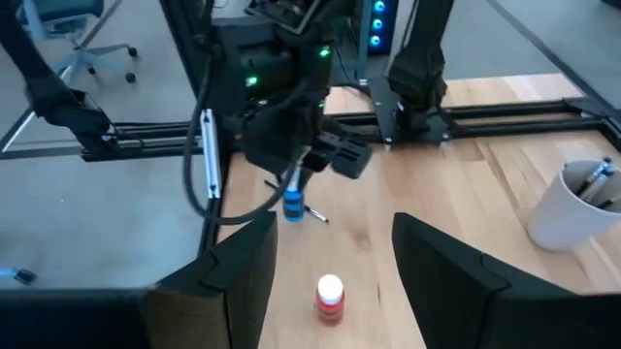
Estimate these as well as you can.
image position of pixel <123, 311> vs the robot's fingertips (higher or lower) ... Lower.
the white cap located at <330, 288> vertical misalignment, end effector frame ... Down 18 centimetres.
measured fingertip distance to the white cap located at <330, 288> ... 25 centimetres.
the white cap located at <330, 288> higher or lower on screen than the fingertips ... Lower.
